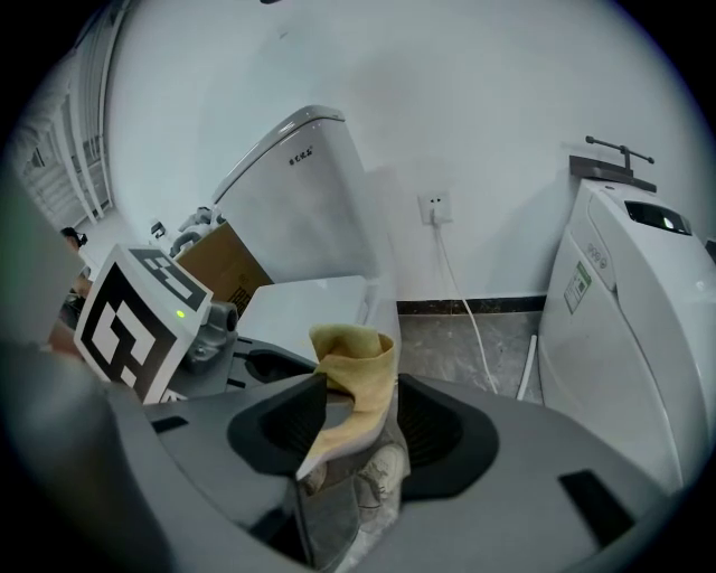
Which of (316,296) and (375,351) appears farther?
(316,296)

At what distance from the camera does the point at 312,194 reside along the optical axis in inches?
10.33

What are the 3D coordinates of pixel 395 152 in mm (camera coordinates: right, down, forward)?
(87, -337, 344)

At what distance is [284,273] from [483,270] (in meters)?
0.623

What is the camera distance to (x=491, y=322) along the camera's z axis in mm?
562

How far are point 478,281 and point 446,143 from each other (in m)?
0.440

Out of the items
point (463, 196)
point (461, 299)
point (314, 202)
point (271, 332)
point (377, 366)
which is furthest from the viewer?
point (461, 299)

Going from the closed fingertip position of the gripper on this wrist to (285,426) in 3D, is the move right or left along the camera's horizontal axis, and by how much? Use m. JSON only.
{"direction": "left", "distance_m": 0.029}

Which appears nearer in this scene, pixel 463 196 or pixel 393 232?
pixel 463 196

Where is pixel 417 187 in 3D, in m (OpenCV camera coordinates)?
(0.151, -0.267, 0.388)

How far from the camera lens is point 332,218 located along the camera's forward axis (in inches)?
11.34

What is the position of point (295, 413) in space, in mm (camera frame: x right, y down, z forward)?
(-34, 65, 74)

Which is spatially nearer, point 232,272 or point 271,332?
point 271,332

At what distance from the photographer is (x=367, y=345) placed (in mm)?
129

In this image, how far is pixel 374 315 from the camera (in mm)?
307

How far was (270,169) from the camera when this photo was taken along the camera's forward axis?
0.795ft

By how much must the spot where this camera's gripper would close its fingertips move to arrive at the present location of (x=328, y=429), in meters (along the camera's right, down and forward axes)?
(-0.018, 0.055, 0.001)

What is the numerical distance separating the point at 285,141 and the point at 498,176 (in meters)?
0.469

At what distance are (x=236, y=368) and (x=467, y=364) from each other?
653mm

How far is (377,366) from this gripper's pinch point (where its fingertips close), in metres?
0.028

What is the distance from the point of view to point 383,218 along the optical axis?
1.577 ft

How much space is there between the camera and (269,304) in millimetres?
380

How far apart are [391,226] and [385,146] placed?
0.735ft

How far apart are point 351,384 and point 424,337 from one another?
595 mm

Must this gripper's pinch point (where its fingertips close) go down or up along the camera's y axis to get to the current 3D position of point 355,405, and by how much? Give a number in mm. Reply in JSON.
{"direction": "down", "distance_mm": 41}

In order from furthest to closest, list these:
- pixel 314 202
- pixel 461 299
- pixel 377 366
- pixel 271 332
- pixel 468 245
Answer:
pixel 461 299 → pixel 468 245 → pixel 271 332 → pixel 314 202 → pixel 377 366

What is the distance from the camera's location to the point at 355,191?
0.266 metres
